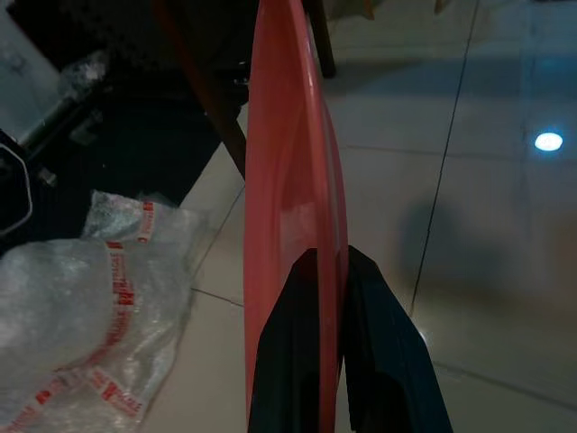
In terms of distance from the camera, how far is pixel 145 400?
2.361ft

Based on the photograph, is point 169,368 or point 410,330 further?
point 169,368

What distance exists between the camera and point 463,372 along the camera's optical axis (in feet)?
2.108

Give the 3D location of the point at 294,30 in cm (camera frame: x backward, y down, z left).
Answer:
(-8.2, -4.1, -0.1)

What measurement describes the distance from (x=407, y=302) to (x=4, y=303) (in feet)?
2.617

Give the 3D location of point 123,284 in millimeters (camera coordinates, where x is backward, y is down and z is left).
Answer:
(-836, 166, 380)

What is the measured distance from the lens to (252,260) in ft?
0.673

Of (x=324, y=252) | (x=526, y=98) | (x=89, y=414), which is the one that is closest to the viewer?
(x=324, y=252)

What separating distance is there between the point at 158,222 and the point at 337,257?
1.033 metres

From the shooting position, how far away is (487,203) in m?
0.838

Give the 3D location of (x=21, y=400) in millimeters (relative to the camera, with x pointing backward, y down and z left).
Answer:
(-704, 362, 516)

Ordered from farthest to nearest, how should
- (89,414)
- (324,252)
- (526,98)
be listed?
(526,98)
(89,414)
(324,252)

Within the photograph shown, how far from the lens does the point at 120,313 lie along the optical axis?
798mm

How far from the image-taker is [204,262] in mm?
916

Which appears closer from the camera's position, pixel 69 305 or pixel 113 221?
pixel 69 305

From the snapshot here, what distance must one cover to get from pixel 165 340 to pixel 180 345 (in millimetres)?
41

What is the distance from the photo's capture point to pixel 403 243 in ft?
2.703

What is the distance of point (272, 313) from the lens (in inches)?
3.07

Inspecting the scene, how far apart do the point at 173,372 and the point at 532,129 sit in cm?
102.0

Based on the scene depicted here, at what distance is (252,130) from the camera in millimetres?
194

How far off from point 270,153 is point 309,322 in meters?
0.126

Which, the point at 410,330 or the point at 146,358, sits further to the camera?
the point at 146,358

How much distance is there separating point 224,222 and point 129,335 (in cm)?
35.5
